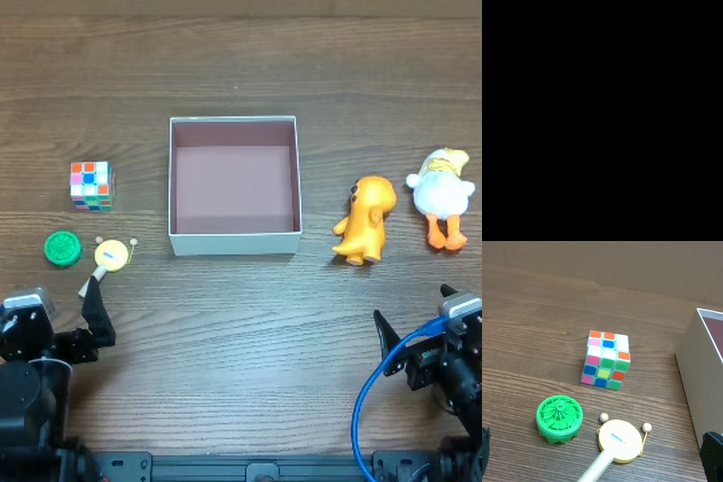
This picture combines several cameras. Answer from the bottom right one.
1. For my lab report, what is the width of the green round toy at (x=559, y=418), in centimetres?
Something like 5 cm.
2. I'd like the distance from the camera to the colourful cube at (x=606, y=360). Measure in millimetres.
Approximately 275 mm.
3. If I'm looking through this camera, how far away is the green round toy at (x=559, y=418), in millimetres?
Maybe 239 mm.
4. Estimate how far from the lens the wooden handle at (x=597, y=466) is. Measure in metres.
Maybe 0.21 m.
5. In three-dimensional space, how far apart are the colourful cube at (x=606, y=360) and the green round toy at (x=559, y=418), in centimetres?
9 cm
